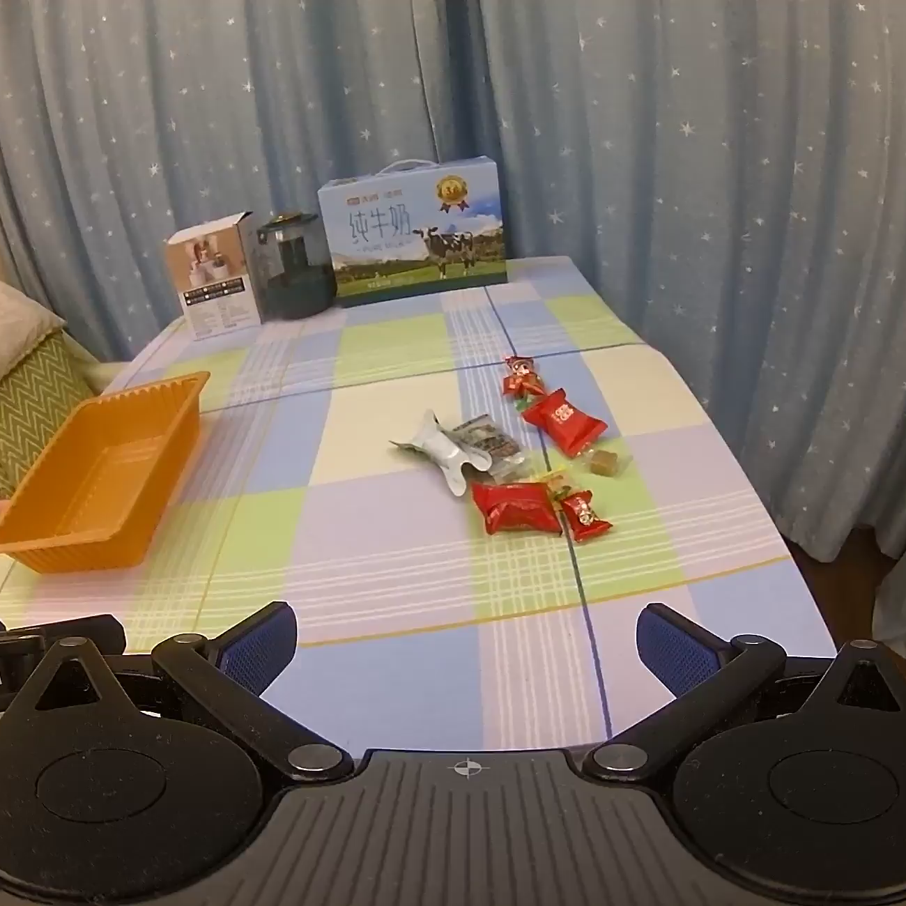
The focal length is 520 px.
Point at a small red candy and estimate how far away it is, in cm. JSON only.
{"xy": [571, 429], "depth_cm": 46.5}
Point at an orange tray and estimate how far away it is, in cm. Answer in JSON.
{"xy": [90, 501], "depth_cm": 49.2}
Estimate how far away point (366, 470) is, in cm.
48.1
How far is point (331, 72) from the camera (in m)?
0.79
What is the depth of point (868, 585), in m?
1.11
